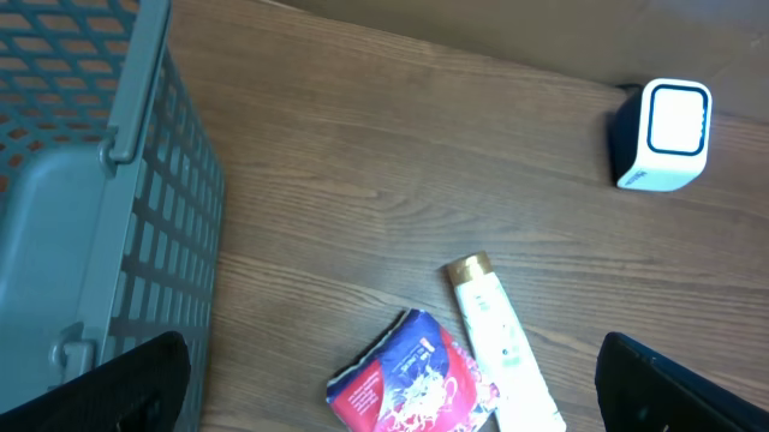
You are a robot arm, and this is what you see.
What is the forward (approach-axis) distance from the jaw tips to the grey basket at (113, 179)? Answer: Approximately 12.5 cm.
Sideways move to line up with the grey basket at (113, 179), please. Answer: My estimate is 14.6 cm to the left.
